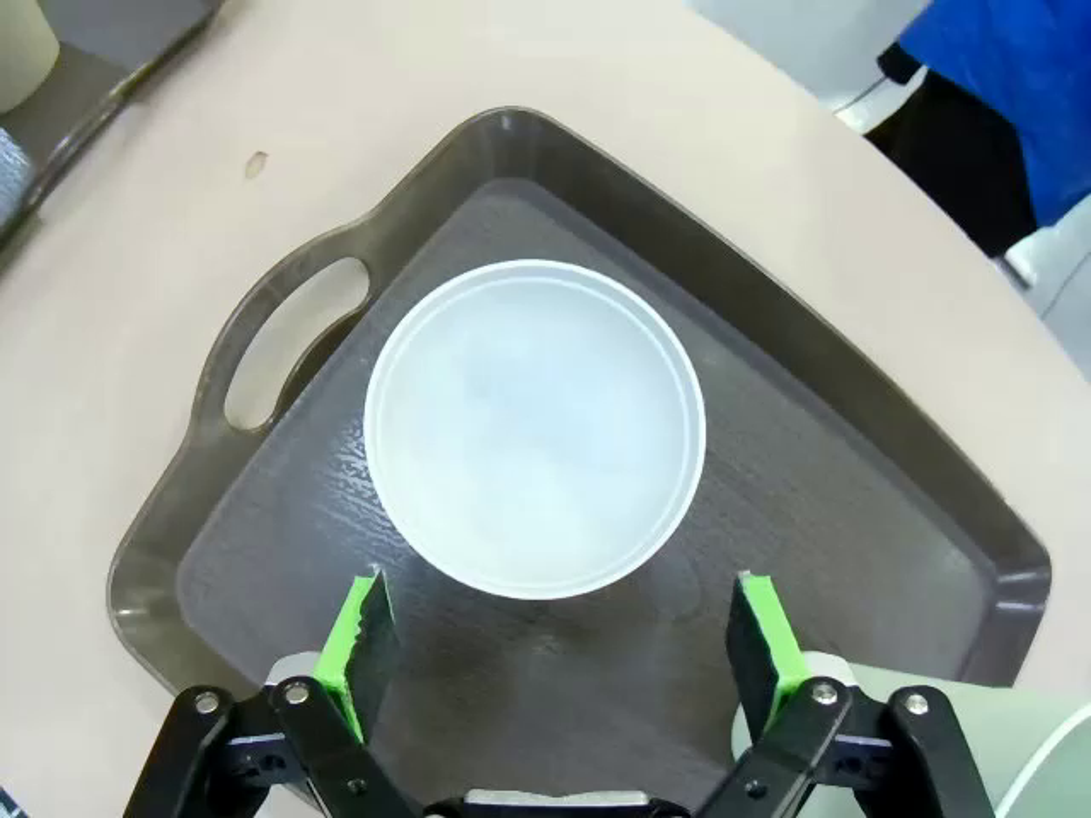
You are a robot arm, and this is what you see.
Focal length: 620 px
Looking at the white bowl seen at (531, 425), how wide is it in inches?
about 4.5 inches

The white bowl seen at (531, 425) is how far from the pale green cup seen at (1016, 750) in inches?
about 7.9 inches

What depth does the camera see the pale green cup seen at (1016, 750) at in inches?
about 3.9 inches

